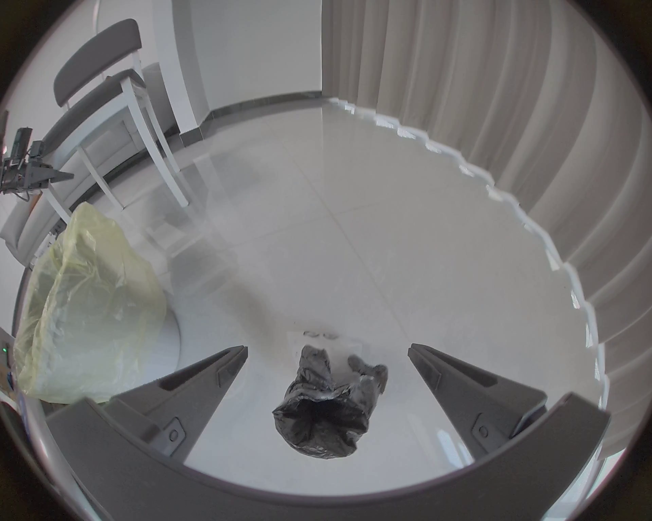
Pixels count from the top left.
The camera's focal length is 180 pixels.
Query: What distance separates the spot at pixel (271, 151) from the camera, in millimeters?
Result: 640 millimeters
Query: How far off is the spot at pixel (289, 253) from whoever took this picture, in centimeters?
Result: 35.4 centimeters
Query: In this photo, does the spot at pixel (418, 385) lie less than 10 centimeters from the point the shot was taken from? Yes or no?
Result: no
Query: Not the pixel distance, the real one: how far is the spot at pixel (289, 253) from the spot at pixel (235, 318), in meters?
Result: 0.163 meters
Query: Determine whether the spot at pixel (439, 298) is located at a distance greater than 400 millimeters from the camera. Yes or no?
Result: no
